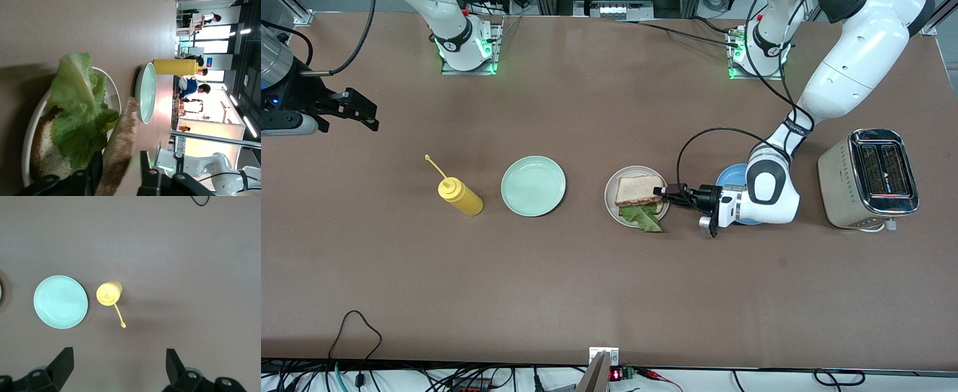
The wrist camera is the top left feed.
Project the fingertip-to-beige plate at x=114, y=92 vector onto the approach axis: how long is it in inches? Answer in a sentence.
To be level with the beige plate at x=114, y=92, the gripper must still advance 5.2 in.
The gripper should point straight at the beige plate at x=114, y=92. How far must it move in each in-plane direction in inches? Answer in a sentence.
The lateral and vertical move bringing the gripper in line with the beige plate at x=114, y=92 is 0.8 in left and 2.6 in up.
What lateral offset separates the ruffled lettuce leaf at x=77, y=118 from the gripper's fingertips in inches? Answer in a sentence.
The left-right offset of the ruffled lettuce leaf at x=77, y=118 with respect to the end effector is 2.1 in left.
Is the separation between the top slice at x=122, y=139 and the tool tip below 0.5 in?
no
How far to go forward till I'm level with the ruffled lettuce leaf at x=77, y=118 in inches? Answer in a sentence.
The forward offset of the ruffled lettuce leaf at x=77, y=118 from the gripper's fingertips along the tool axis is 1.0 in.
